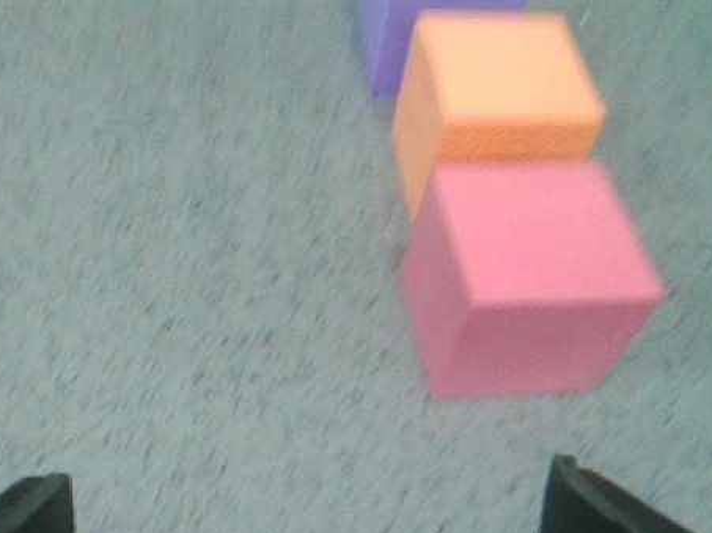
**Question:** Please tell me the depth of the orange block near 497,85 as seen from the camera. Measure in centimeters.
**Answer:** about 27.9cm

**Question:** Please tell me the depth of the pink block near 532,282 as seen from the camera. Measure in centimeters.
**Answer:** about 22.9cm

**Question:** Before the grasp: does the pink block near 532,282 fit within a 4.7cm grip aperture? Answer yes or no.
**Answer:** no

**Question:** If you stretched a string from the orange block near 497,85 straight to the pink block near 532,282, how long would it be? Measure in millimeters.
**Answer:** about 90mm

